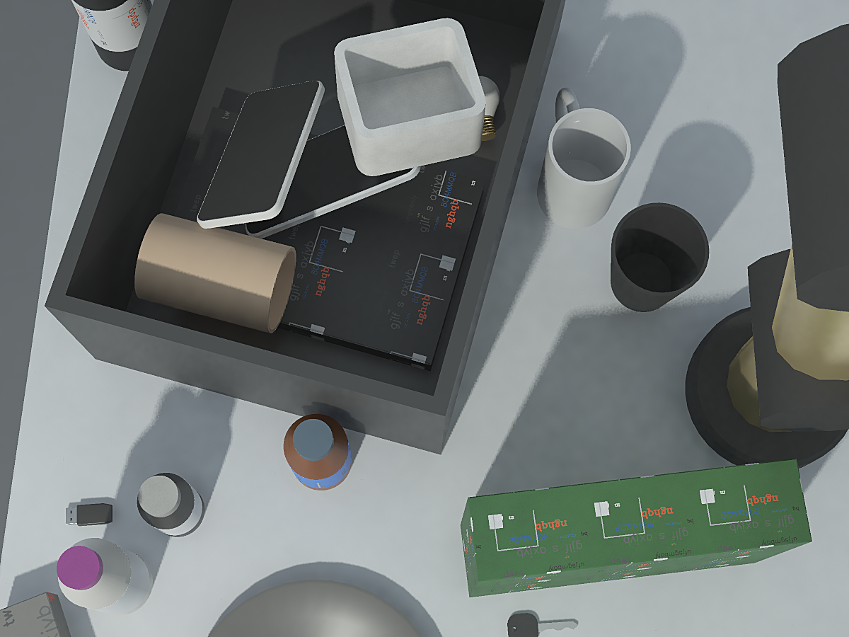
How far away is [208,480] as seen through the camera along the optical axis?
116.3cm

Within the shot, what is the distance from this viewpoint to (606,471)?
3.829ft

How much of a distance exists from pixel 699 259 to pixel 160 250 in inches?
16.66

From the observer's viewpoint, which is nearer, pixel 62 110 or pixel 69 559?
pixel 69 559

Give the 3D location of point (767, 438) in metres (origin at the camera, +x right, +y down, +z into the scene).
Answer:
(0.275, 0.096, 1.140)

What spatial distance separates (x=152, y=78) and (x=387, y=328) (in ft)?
0.897

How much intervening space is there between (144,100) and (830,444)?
0.606 m

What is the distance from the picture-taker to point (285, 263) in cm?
112.5

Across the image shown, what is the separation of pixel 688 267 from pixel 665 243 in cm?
3.4

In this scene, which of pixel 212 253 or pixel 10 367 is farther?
pixel 10 367

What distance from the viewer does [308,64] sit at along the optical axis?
4.115 feet

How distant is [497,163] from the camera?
1.232m

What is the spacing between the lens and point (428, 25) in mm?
1098

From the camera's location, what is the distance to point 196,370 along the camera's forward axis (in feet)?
3.629

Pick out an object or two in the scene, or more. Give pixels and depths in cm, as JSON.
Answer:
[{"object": "cup", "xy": [656, 255], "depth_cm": 120.8}, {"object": "bin", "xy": [407, 92], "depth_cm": 114.2}]

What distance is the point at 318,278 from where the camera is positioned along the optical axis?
3.870ft

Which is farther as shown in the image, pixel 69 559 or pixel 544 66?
pixel 544 66

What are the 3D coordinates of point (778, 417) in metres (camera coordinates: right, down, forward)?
(0.246, 0.068, 0.984)
